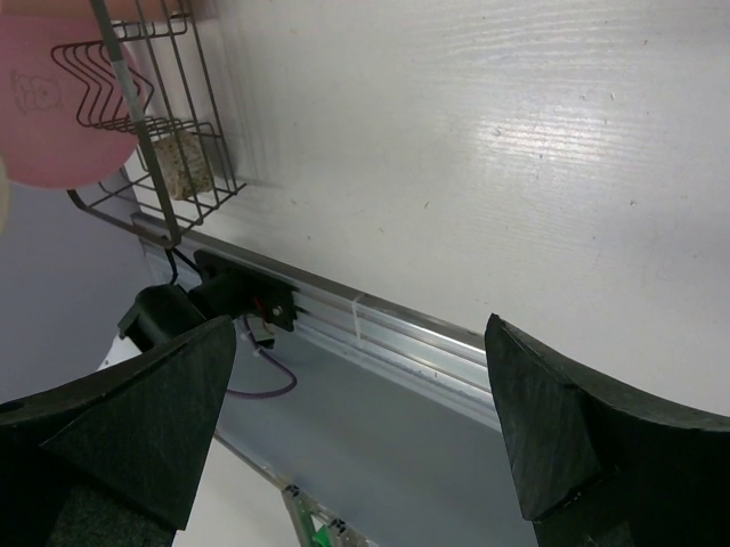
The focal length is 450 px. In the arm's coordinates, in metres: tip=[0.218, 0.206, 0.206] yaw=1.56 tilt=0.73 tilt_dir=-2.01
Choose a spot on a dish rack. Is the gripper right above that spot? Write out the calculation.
Dish rack: at (126, 82)
Where the gripper would land: (568, 163)
Offset right in the picture ~ -0.306 m
Offset up in the picture ~ 0.028 m
Picture right, in the arm's axes = (cos(yaw), sin(yaw)) = (cos(1.56), sin(1.56)) = (0.011, 1.000)
Picture up, in the arm's axes = (-sin(yaw), cos(yaw)) = (-1.000, 0.011)
Move = offset right * picture right + offset up * picture up = -0.306 * (0.011, 1.000) + 0.028 * (-1.000, 0.011) = (-0.031, -0.306) m
Goal = tip + move = (0.218, 0.206) + (-0.031, -0.306) = (0.187, -0.100) m
Length of the move = sqrt((-0.031)**2 + (-0.306)**2) = 0.308 m
Lined up (within 0.02 m)? 0.308 >= 0.02, so no
